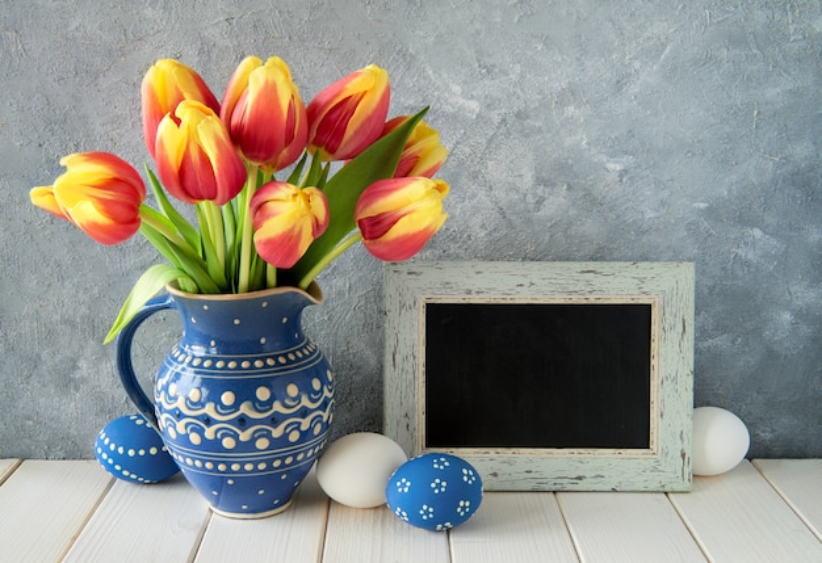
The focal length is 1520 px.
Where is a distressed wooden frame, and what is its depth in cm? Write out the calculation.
Location: (552, 290)
Edges: (386, 324), (691, 403)
Apparent size = sqrt((691 - 386)^2 + (403 - 324)^2) = 315 px
Actual size ≈ 20.4 cm
Distance = focal length * actual size / apparent size = 1520 * 20.4 / 315 = 98.4 cm
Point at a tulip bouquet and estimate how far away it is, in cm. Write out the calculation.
Location: (247, 183)
Edges: (34, 202), (444, 159)
Apparent size = sqrt((444 - 34)^2 + (202 - 159)^2) = 412 px
Actual size ≈ 23.6 cm
Distance = focal length * actual size / apparent size = 1520 * 23.6 / 412 = 87.1 cm
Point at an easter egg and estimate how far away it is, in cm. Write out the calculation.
Location: (435, 491)
Edges: (386, 495), (481, 488)
Apparent size = sqrt((481 - 386)^2 + (495 - 488)^2) = 95 px
Actual size ≈ 5.7 cm
Distance = focal length * actual size / apparent size = 1520 * 5.7 / 95 = 91.2 cm
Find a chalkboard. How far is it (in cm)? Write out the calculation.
Location: (544, 370)
Edges: (386, 347), (691, 394)
Apparent size = sqrt((691 - 386)^2 + (394 - 347)^2) = 309 px
Actual size ≈ 20.0 cm
Distance = focal length * actual size / apparent size = 1520 * 20.0 / 309 = 98.4 cm
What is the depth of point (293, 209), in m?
0.838
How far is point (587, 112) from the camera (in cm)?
101.2
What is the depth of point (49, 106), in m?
1.005
